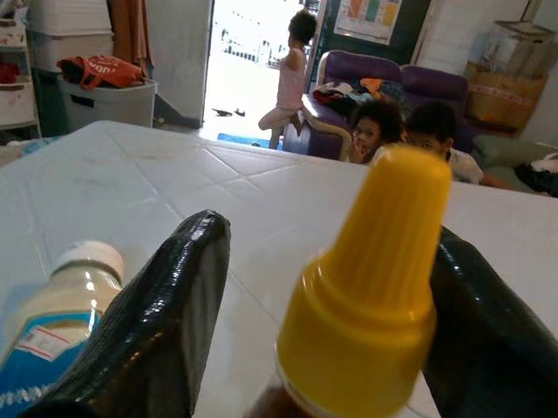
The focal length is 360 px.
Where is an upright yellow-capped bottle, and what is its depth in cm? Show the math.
Location: (365, 288)
Opposite edges: (302, 270), (436, 321)
Size in the image = √((436 − 302)² + (321 − 270)²) = 143 px
Real size ≈ 2.7 cm
Depth = focal length × real size ÷ size in the image = 360 × 2.7 ÷ 143 = 6.8 cm
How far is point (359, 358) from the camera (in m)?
0.065
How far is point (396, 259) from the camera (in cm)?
6.3
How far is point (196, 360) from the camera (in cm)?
6.8
